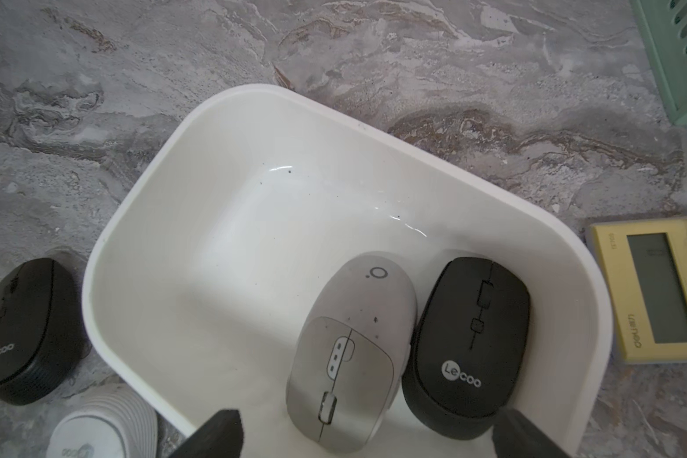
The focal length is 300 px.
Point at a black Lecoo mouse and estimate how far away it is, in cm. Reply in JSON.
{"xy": [468, 349], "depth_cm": 16.2}
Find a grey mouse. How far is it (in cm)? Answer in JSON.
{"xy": [353, 353], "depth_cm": 16.0}
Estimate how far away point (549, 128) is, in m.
0.223
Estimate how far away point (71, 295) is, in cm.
22.4
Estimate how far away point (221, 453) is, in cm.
8.3
